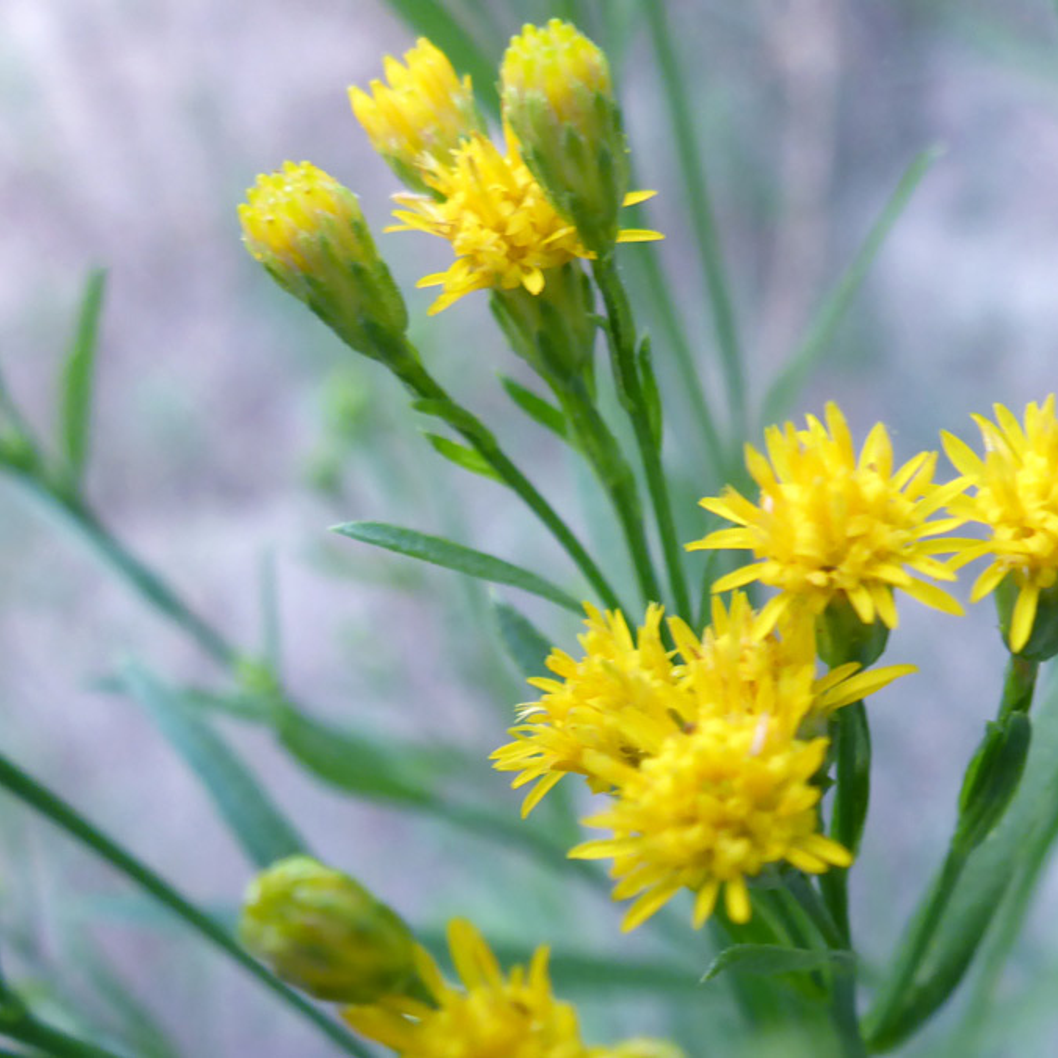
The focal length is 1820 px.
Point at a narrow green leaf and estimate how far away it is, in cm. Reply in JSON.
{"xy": [1039, 771], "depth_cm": 8.6}
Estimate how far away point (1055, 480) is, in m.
0.078
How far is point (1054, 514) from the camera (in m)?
0.077
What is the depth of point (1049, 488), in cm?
7.7
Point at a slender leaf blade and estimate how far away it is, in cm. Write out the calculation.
Position in the image: (455, 557)
Opposite edges: (336, 525), (577, 601)
Size in the image = sqrt((577 - 336)^2 + (601 - 525)^2) = 253 px
Real size: about 1.1 cm
Depth = focal length * real size / size in the image = 1820 * 1.1 / 253 = 7.9 cm
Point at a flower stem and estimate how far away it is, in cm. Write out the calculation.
Position in the image: (643, 422)
Opposite edges: (602, 256), (687, 619)
Size in the image = sqrt((687 - 602)^2 + (619 - 256)^2) = 373 px
Real size: about 1.7 cm
Depth = focal length * real size / size in the image = 1820 * 1.7 / 373 = 8.3 cm
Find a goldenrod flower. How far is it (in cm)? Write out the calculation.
Position in the image: (718, 765)
Opposite edges: (624, 928), (806, 624)
Size in the image = sqrt((806 - 624)^2 + (928 - 624)^2) = 354 px
Real size: about 1.4 cm
Depth = focal length * real size / size in the image = 1820 * 1.4 / 354 = 7.2 cm
